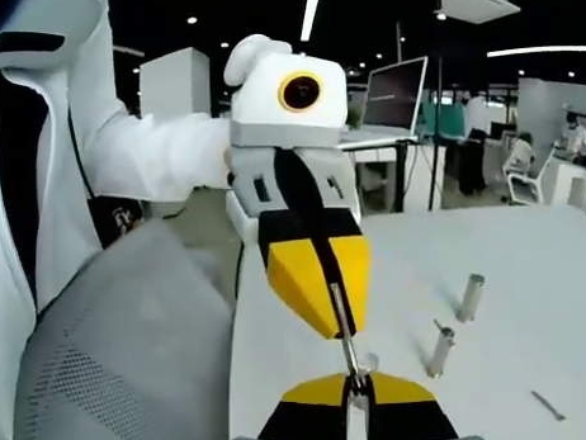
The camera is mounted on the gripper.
The range from the camera to the point at (566, 283) is 27.7 cm.
Along the camera's viewing axis, the point at (258, 127) is 16.2 cm out.
The point at (488, 384) and the point at (566, 283) sit about 30.6 cm from each other.
The straight-line distance between the point at (499, 221) and the point at (258, 127) is 66.1 cm.
In the real scene, the point at (293, 355) and the point at (532, 337) are separated by 30.0 cm, point to point.
Between the point at (499, 221) and the point at (488, 384), the object deeper in the scene is the point at (499, 221).
